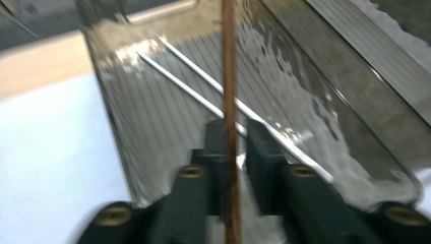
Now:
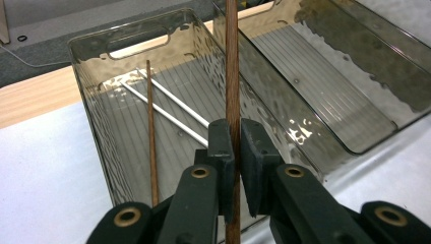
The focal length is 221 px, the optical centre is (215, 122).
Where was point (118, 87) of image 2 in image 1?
[135, 58]
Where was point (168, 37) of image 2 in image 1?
[196, 0]
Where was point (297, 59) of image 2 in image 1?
[349, 32]
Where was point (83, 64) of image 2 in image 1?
[94, 27]
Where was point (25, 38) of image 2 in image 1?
[34, 8]
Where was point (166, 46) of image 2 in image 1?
[193, 10]
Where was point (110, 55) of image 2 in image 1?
[126, 17]
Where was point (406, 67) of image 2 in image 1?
out of view
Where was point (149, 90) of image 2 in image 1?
[172, 63]
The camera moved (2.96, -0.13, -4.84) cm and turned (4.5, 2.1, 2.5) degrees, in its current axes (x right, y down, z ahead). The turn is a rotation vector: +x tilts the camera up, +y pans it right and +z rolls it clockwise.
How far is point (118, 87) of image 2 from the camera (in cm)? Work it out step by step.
Same point in image 1: (135, 58)
Lens distortion: small
With the camera's turn undone = (135, 58) rotated by (-4.5, -2.1, -2.5) degrees = (125, 79)
Shift in y = 79 - 87 = -8 px, too small to triangulate
Depth by eye ≈ 30.6 cm
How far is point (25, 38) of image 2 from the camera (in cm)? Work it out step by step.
Same point in image 1: (34, 8)
Lens distortion: small
With the camera's turn undone = (34, 8) rotated by (-4.5, -2.1, -2.5) degrees = (22, 34)
Shift in y = 34 - 38 = -4 px, too small to triangulate
Depth by eye ≈ 134.1 cm
